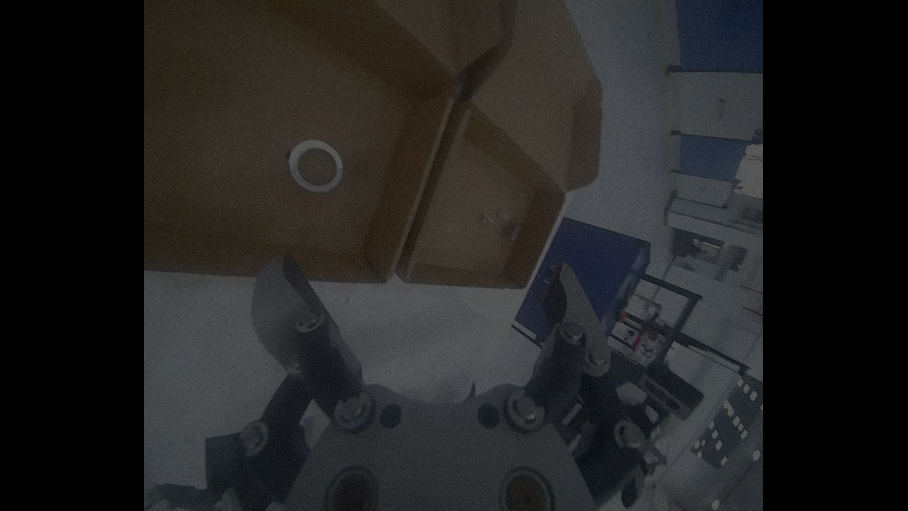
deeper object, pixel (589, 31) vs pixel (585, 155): pixel (589, 31)
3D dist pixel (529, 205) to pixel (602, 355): 0.464 meters
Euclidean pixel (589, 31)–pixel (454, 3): 1.998 meters
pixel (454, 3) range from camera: 0.224 meters
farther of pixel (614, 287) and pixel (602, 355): pixel (614, 287)
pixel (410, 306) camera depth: 0.394 meters
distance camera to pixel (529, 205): 0.506 meters
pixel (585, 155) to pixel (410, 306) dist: 0.439 meters
